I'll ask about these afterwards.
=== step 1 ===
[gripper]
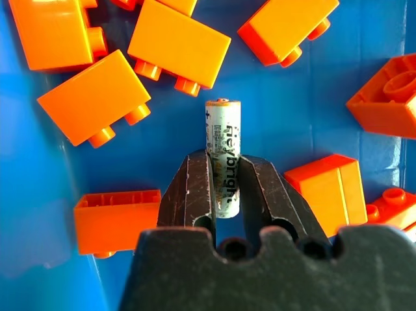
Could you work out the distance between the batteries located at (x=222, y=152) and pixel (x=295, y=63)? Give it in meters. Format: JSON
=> {"result_m": 0.059}
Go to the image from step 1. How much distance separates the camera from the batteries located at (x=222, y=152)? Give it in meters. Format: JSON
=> {"result_m": 0.104}
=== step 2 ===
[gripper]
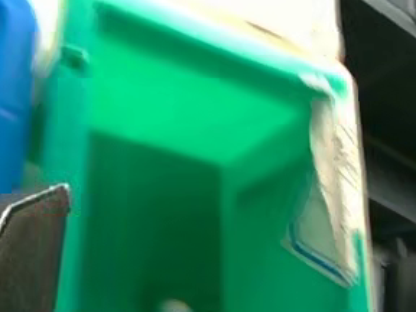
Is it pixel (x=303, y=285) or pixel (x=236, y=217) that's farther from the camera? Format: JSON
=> {"result": "pixel (x=236, y=217)"}
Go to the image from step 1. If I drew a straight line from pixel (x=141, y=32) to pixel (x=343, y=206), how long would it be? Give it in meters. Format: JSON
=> {"result_m": 0.116}
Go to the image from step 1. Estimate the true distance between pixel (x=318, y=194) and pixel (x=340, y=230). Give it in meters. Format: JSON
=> {"result_m": 0.058}
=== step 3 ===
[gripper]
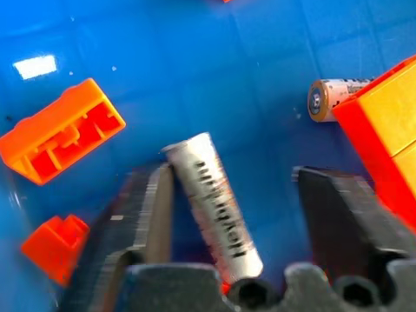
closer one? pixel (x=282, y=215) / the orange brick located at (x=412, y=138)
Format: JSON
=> {"result": "orange brick located at (x=412, y=138)"}
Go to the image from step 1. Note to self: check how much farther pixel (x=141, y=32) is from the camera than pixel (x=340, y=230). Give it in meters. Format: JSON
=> {"result_m": 0.030}
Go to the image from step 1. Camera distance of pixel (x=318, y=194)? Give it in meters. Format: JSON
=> {"result_m": 0.118}
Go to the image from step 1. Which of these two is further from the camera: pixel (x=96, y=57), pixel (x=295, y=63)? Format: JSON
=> {"result": "pixel (x=295, y=63)"}
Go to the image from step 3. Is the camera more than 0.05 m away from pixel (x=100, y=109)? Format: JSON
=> {"result": true}
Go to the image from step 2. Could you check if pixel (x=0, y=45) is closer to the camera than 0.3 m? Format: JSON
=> {"result": true}
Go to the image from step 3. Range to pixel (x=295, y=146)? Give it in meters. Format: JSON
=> {"result_m": 0.117}
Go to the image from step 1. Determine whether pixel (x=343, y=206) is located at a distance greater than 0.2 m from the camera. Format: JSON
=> {"result": false}
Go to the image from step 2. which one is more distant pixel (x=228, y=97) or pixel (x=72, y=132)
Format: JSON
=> {"result": "pixel (x=228, y=97)"}
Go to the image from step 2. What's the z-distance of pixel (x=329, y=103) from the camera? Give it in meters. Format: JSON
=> {"result_m": 0.244}
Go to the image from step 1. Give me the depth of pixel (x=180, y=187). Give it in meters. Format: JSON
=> {"result_m": 0.078}
